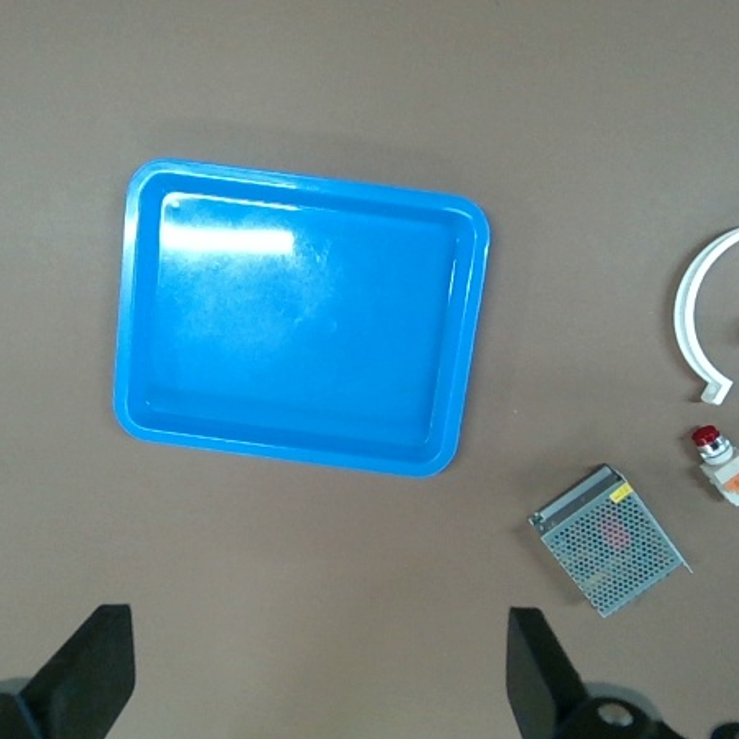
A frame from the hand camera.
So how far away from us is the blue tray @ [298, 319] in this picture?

approximately 0.622 metres

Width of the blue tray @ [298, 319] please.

approximately 0.333 metres

